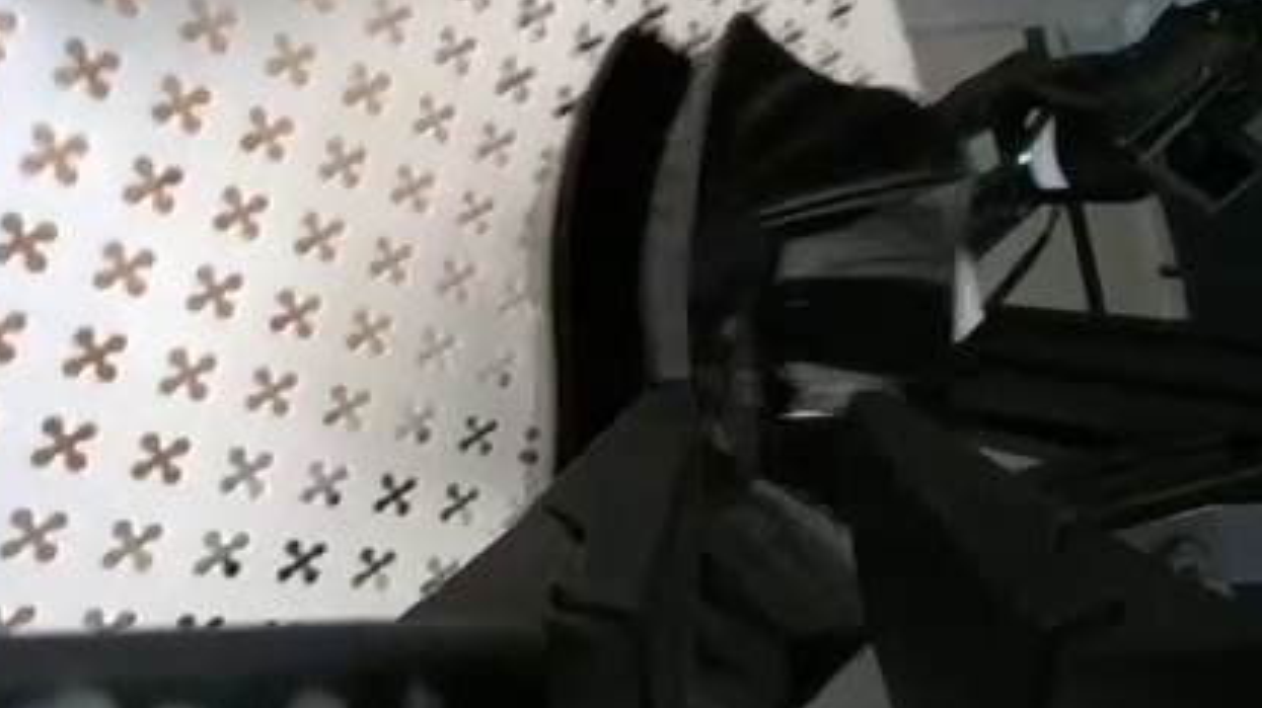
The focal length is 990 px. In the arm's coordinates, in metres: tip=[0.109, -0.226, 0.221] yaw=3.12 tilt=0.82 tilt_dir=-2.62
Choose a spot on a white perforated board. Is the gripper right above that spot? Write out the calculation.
White perforated board: pixel (80, 250)
Spot straight below the gripper: (485, 390)
Error right in the picture ≈ -0.056 m
Error up in the picture ≈ 0.020 m
Picture right, in the arm's axes = (cos(yaw), sin(yaw)) = (cos(3.12), sin(3.12)) = (-1.000, 0.022)
Picture up, in the arm's axes = (-sin(yaw), cos(yaw)) = (-0.022, -1.000)
Move = error right × picture right + error up × picture up = -0.056 × (-1.000, 0.022) + 0.020 × (-0.022, -1.000) = (0.056, -0.021) m
Goal = tip + move = (0.109, -0.226) + (0.056, -0.021) = (0.165, -0.247) m
Distance to move = √(0.056² + (-0.021)²) = 0.060 m
Lined up (within 0.02 m)? 0.060 ≥ 0.02, so no
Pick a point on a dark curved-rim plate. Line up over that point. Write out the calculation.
Dark curved-rim plate: pixel (664, 220)
Spot straight below the gripper: (485, 390)
Error right in the picture ≈ 0.004 m
Error up in the picture ≈ 0.025 m
Picture right, in the arm's axes = (cos(yaw), sin(yaw)) = (cos(3.12), sin(3.12)) = (-1.000, 0.022)
Picture up, in the arm's axes = (-sin(yaw), cos(yaw)) = (-0.022, -1.000)
Move = error right × picture right + error up × picture up = 0.004 × (-1.000, 0.022) + 0.025 × (-0.022, -1.000) = (-0.005, -0.025) m
Goal = tip + move = (0.109, -0.226) + (-0.005, -0.025) = (0.104, -0.251) m
Distance to move = √((-0.005)² + (-0.025)²) = 0.025 m
Already lined up (within 0.02 m)? 0.025 ≥ 0.02, so no
